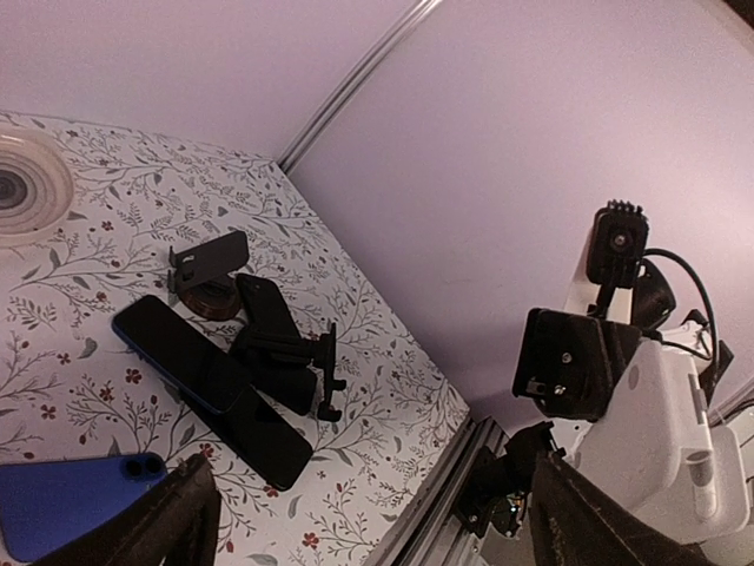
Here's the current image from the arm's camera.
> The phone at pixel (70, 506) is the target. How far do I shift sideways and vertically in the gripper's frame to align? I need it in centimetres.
Move 21.5 centimetres to the left and 14.4 centimetres down.
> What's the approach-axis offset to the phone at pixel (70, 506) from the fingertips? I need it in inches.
Close to 1.7 inches.
